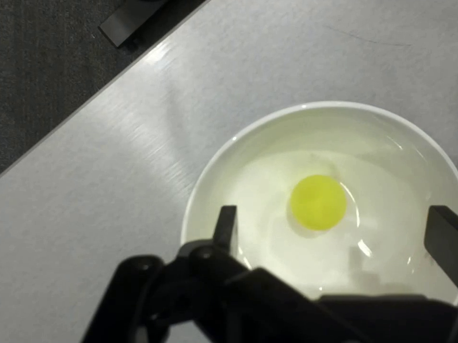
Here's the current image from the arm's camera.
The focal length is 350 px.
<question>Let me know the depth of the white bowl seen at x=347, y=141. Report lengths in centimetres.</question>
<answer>23.6 cm</answer>
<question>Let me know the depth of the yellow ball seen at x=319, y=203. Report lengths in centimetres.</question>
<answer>24.6 cm</answer>
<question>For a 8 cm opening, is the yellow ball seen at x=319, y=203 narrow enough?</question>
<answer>yes</answer>
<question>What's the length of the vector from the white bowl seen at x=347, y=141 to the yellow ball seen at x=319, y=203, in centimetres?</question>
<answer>4.7 cm</answer>
